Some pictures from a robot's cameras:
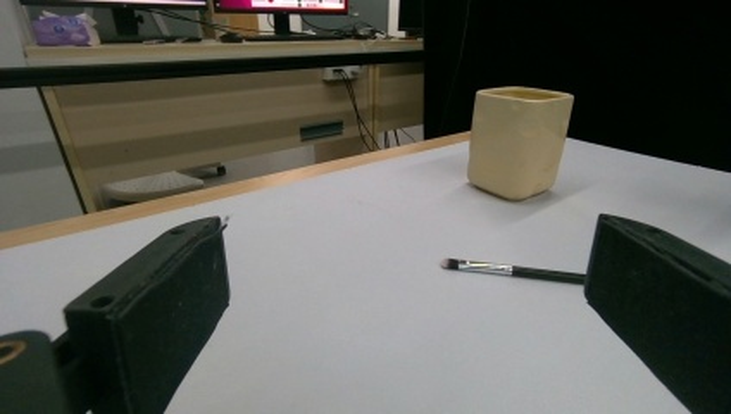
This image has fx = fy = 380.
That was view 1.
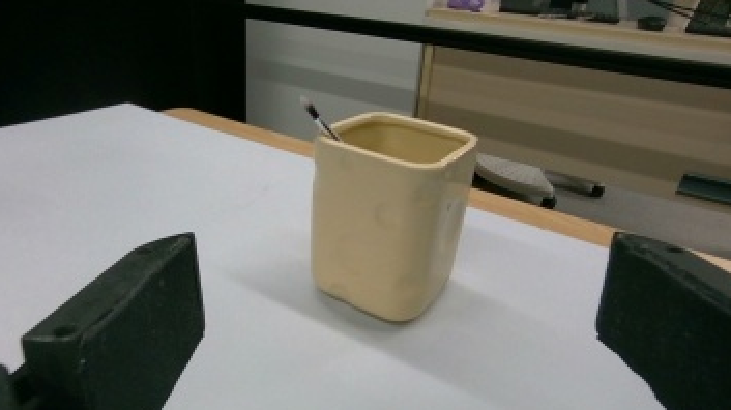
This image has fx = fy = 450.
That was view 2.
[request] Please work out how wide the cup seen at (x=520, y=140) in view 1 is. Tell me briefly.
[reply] The cup seen at (x=520, y=140) in view 1 is approximately 3.9 inches in width.
